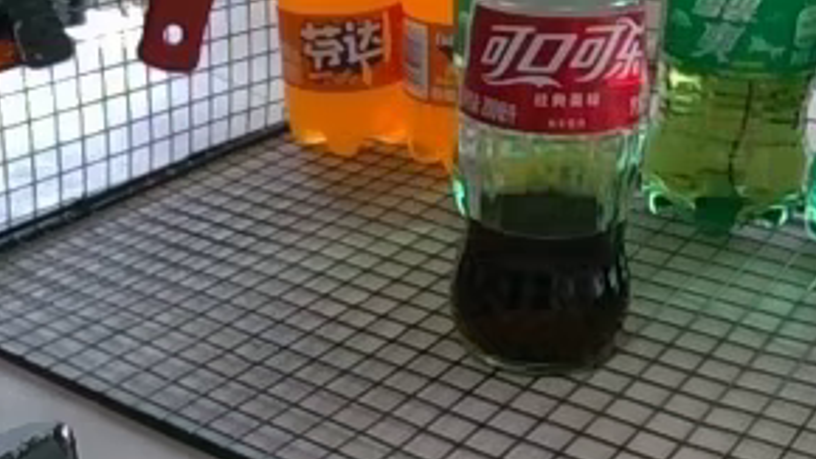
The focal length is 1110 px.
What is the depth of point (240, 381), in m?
0.339
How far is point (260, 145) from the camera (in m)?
0.517
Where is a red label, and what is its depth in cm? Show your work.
Pixel: (547, 74)
Opposite edges: (464, 71), (642, 68)
Size in the image = √((642 − 464)² + (71 − 68)²) = 178 px
Actual size ≈ 4.8 cm
Distance from the camera = focal length × actual size ÷ size in the image = 1110 × 4.8 ÷ 178 = 29.9 cm
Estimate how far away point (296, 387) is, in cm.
33.8
